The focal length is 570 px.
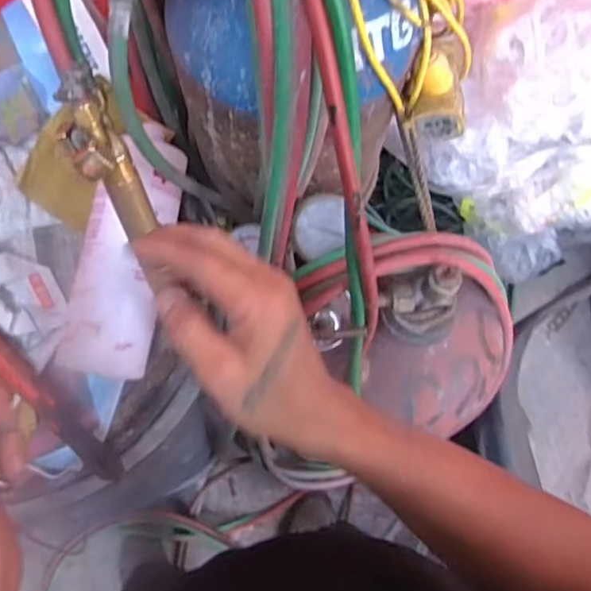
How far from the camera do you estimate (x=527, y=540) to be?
35.9 cm

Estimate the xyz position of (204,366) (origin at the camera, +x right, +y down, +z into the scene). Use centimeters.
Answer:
(-5.1, 3.6, 31.2)

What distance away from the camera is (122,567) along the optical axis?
131.6cm

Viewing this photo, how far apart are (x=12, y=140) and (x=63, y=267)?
0.14 metres

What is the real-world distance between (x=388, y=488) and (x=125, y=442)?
0.27 metres

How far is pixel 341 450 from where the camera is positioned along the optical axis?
34.0 cm

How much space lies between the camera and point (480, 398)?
2.215 ft

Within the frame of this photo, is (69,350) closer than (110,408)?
Yes

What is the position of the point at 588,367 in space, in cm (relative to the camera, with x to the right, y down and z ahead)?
(72.4, 16.5, 152.7)

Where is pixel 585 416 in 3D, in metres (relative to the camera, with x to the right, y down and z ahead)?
(0.706, 0.283, 1.515)

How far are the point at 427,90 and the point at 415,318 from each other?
0.729 feet

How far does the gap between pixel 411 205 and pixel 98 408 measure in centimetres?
108.9

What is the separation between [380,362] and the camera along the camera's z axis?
0.64m

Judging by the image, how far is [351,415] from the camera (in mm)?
354

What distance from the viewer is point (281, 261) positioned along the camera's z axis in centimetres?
50.7

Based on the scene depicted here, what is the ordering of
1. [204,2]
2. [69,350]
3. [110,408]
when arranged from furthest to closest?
[110,408] > [69,350] > [204,2]

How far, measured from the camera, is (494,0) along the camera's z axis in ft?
3.71

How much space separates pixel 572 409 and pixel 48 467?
135.0cm

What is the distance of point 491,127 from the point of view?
116.4cm

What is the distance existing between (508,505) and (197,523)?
1103 millimetres

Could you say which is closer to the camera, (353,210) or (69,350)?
(353,210)

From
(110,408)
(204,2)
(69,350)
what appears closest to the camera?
(204,2)
